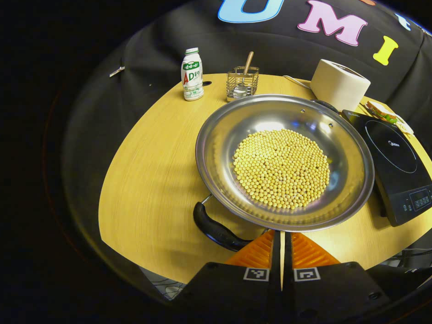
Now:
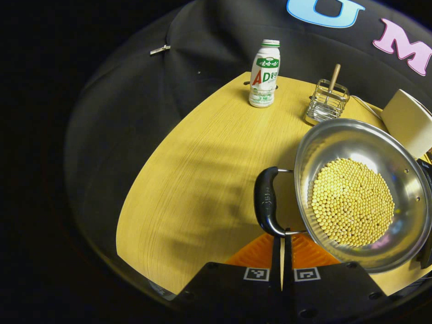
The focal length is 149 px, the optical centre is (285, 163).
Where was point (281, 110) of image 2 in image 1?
[210, 98]
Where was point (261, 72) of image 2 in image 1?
[186, 73]
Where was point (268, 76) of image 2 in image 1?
[192, 75]
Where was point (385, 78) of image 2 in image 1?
[315, 55]
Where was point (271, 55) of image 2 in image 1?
[192, 59]
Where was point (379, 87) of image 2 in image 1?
[311, 64]
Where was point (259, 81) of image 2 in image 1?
[187, 81]
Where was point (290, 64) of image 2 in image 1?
[224, 62]
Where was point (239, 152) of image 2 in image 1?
[174, 132]
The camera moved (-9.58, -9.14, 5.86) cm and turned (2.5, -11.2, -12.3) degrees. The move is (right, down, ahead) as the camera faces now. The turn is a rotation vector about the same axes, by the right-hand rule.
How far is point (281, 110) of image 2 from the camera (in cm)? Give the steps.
In image 1: (210, 98)
Lens distortion: too large to triangulate
Depth ≈ 35.0 cm
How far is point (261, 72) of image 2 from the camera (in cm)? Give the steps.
In image 1: (186, 73)
Lens distortion: too large to triangulate
Depth ≈ 25.3 cm
